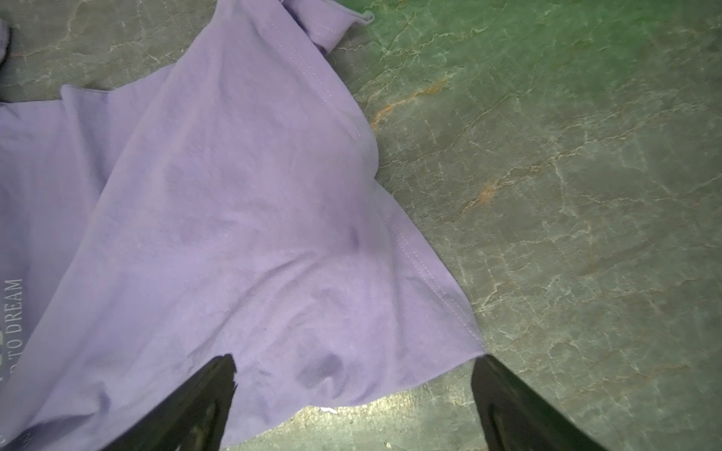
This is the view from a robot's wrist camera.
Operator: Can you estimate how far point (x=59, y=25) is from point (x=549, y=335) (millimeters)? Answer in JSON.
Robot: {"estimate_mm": 534}
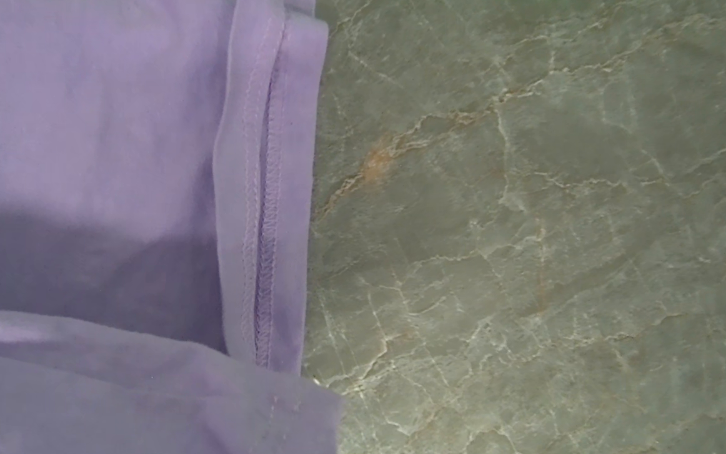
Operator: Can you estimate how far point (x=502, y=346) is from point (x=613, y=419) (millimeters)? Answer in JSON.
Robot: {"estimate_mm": 71}
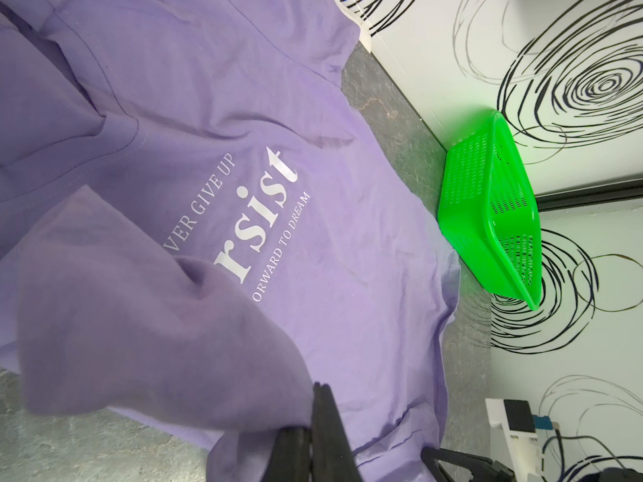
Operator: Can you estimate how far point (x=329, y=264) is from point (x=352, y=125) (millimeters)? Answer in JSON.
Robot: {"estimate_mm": 181}
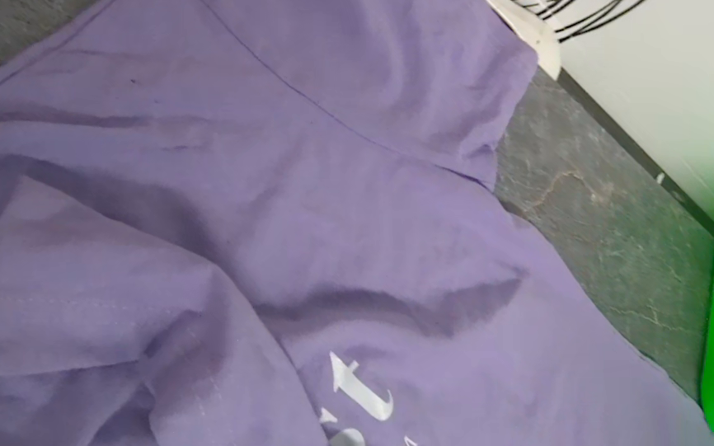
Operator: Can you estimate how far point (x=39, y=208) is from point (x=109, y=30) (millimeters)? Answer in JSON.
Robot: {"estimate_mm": 70}
